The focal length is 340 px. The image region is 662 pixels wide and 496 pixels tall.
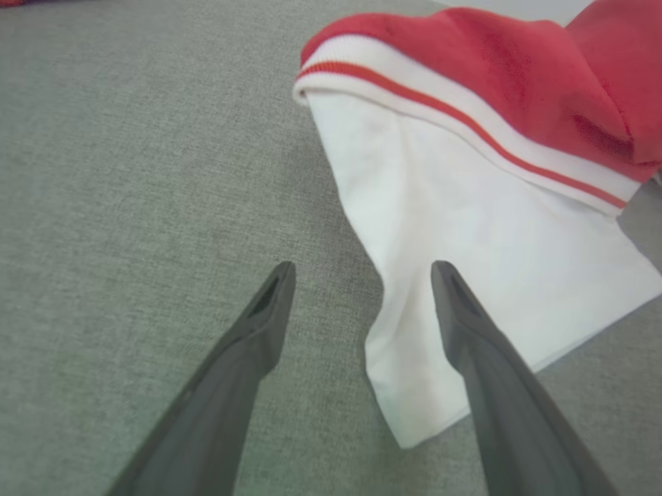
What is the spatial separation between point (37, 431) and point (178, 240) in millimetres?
69

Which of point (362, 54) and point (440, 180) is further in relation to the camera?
point (440, 180)

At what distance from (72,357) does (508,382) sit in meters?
0.121

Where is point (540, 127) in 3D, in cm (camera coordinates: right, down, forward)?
(8.9, -5.2, 13.7)

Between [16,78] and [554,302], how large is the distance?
0.258m

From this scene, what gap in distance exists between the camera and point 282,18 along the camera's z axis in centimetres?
22.3

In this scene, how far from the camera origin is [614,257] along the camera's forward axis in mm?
141

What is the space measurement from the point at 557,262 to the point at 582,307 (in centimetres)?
2.1

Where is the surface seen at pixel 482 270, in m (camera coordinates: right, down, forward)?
(0.060, 0.009, 0.128)

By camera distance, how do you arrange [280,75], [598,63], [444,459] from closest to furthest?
[444,459]
[598,63]
[280,75]

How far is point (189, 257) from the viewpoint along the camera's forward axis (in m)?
0.123

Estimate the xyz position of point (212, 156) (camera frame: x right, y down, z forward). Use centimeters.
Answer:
(-5.0, -3.9, 14.7)

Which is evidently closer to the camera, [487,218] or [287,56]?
[487,218]

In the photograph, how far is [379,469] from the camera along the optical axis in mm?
100

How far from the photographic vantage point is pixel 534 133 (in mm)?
139

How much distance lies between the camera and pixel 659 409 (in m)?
0.113

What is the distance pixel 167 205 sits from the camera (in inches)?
5.21

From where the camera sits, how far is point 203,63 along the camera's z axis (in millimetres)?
181

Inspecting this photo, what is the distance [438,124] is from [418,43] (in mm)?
30

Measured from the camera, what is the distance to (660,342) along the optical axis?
0.125m

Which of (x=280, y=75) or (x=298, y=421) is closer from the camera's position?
(x=298, y=421)

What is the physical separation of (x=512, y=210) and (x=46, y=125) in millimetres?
200

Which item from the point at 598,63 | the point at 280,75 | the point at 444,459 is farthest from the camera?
the point at 280,75
